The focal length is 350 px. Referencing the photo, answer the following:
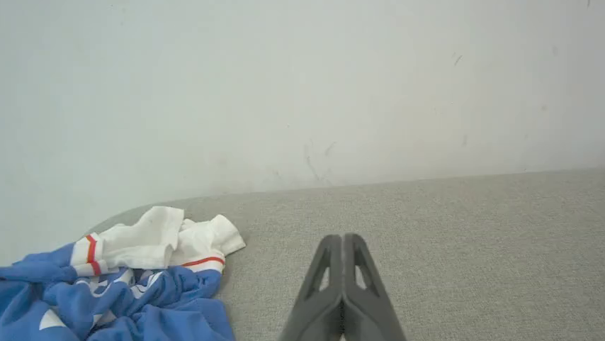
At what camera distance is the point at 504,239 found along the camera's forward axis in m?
0.307

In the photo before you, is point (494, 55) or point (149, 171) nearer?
point (494, 55)

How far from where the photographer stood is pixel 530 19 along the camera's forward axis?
46.9 centimetres

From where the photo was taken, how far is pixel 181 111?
0.583m

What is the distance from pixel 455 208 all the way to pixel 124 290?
317mm

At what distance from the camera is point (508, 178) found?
424 millimetres

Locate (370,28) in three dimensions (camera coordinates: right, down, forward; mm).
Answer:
(95, -199, 497)

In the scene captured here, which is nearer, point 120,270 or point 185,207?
point 120,270

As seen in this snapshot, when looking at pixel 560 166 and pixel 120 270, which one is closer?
pixel 120 270

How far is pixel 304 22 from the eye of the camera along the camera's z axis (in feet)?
1.649

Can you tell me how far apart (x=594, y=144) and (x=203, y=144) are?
67.4cm

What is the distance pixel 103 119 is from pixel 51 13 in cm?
15.5

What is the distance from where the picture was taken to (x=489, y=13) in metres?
0.471

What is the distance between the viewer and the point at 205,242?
345 mm

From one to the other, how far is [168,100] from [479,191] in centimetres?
46.7

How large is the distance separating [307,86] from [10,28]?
0.414 metres

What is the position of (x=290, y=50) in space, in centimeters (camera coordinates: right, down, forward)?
(-1.6, -17.0, 52.3)

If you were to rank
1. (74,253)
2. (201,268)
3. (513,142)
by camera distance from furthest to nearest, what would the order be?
1. (513,142)
2. (201,268)
3. (74,253)

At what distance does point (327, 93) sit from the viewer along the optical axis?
21.62 inches

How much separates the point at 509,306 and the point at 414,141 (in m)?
0.371

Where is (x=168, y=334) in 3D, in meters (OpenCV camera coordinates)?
(-0.089, 0.111, 0.243)

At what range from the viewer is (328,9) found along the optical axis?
1.614 ft

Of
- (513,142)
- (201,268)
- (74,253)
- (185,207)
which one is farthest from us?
(513,142)
